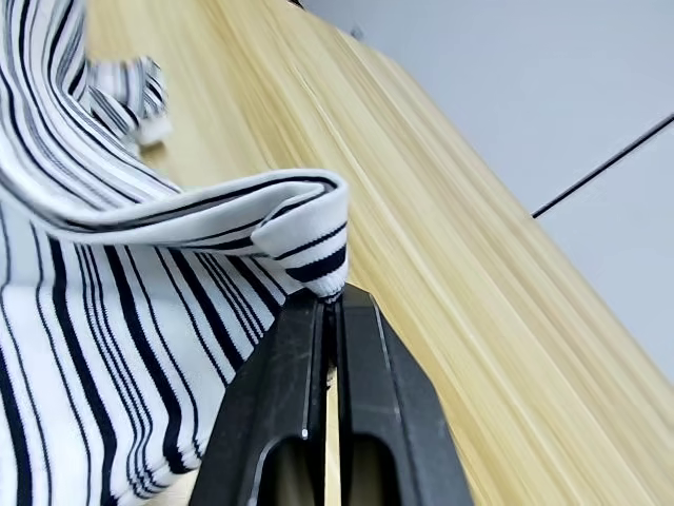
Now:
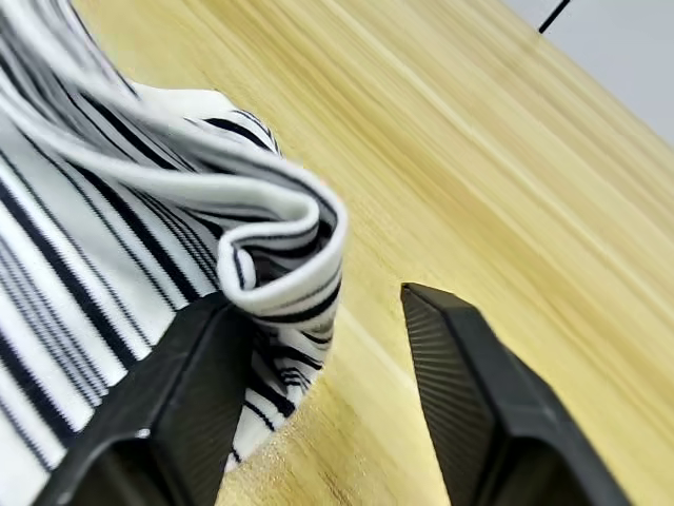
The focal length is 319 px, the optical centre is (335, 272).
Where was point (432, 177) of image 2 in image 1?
[398, 310]
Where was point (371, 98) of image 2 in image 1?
[372, 244]
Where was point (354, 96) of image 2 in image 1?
[360, 240]
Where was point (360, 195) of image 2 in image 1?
hidden
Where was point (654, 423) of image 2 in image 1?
out of view
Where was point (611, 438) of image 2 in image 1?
out of view
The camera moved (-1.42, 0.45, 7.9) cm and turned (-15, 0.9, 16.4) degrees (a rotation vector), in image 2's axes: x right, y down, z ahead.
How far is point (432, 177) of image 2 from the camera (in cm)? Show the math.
Match in image 1: (398, 310)
Lens distortion: small
With the camera's turn undone = (398, 310) rotated by (15, -0.9, -16.4) degrees = (390, 208)
Shift in x = 390 − 432 = -42 px
Pixels from centre = 390 − 335 = 55 px
Depth = (focal length × move right − pixels from centre × move ahead) ÷ shift = (319 × (-1.42) − 55 × 7.9) ÷ (-42) = (-452.98 − 434.5) ÷ (-42) = -887.48 ÷ (-42) = 21.1 cm
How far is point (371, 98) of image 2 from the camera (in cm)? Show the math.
Match in image 1: (372, 244)
Lens distortion: small
With the camera's turn undone = (372, 244) rotated by (15, -0.9, -16.4) degrees = (347, 148)
Shift in y = 148 − 98 = 50 px
Pixels from centre = 148 − 272 = -124 px
Depth = (focal length × move down − pixels from centre × move ahead) ÷ shift = (319 × 0.45 − (-124) × 7.9) ÷ 50 = (143.55 − (-979.6)) ÷ 50 = 1123.15 ÷ 50 = 22.5 cm
